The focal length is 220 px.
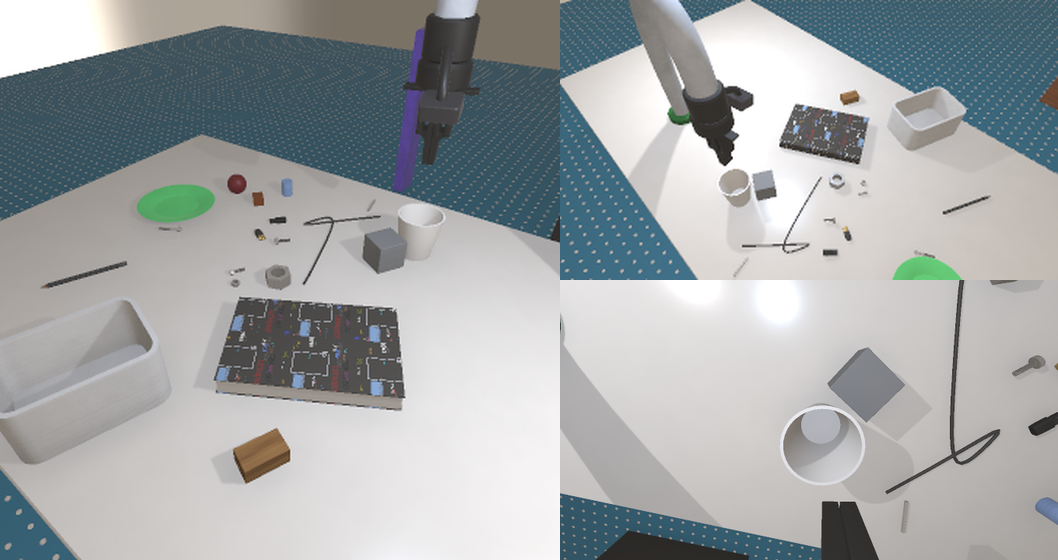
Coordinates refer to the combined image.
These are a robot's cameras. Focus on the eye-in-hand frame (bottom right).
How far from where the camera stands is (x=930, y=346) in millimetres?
250

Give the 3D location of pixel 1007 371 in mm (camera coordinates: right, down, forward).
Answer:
(228, -56, 254)

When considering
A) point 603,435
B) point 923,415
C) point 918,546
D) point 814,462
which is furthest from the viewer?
point 918,546

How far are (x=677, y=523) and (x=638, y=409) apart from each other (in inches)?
42.31

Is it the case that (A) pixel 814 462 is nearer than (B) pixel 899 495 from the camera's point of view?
Yes

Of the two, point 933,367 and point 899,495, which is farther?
point 899,495

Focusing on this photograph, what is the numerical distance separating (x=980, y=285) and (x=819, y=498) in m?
0.309

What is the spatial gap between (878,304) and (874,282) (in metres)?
0.022

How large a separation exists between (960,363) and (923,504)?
0.613 ft

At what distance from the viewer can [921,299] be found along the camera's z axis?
0.238m

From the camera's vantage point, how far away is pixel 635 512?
43.11 inches

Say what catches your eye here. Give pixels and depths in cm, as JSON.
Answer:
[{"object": "cup", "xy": [822, 444], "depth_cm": 27.5}, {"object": "block", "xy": [865, 383], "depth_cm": 21.2}, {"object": "bolt", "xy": [1032, 363], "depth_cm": 24.3}, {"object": "cylinder", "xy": [1048, 509], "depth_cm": 28.0}, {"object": "USB stick", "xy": [1044, 425], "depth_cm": 25.9}]

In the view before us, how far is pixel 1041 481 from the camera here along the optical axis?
0.287 metres

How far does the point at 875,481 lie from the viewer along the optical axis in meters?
0.294

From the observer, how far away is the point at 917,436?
0.277 meters

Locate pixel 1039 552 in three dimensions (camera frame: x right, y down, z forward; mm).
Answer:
(328, 189, 314)

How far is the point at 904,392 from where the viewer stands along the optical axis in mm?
264

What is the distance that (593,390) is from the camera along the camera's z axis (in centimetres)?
27.6
